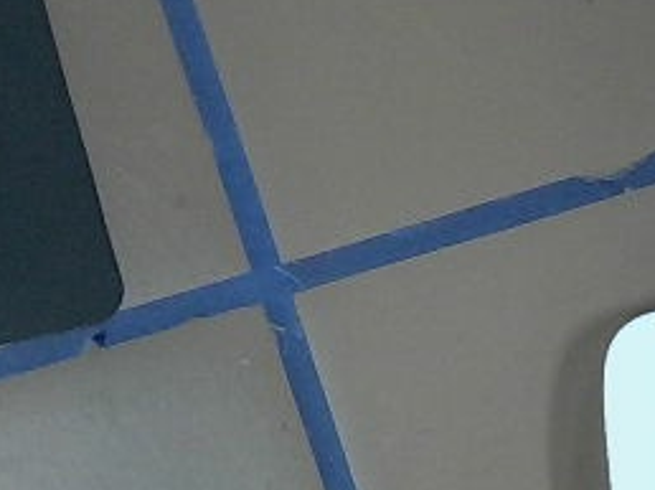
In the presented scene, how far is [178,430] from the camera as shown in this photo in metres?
0.391

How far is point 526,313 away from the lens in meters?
0.373

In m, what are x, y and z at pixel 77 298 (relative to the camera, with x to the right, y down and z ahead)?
(-0.078, 0.017, 0.389)

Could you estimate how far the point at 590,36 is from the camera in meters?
0.364

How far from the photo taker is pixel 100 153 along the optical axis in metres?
0.385

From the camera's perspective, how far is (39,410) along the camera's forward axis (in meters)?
0.396

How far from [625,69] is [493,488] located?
14.1 centimetres

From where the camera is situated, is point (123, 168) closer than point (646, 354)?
No

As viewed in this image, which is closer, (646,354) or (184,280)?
(646,354)

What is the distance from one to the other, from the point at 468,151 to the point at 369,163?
31 millimetres

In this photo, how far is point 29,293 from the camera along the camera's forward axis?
39.1cm

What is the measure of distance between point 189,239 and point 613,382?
0.141 metres

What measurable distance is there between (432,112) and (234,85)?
0.062m

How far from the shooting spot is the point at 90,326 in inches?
15.36

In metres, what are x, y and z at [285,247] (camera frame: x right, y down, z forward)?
(-0.013, 0.001, 0.381)

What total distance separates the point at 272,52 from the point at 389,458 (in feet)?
0.438

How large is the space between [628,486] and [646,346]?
44mm

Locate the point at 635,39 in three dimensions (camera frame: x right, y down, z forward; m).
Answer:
(0.095, -0.064, 0.362)

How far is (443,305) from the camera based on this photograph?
0.376 m

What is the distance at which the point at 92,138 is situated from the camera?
0.385 meters
